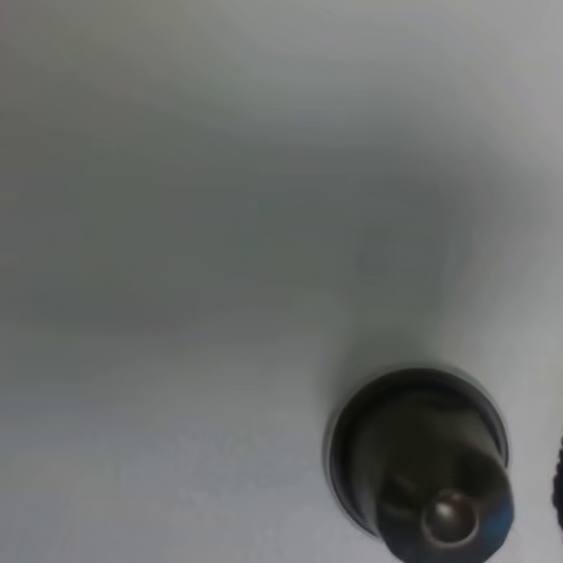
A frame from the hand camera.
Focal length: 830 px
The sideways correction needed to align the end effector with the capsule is 0.9 in right.
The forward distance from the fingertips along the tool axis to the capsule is 0.5 in.
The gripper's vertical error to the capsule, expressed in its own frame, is 0.5 in down.
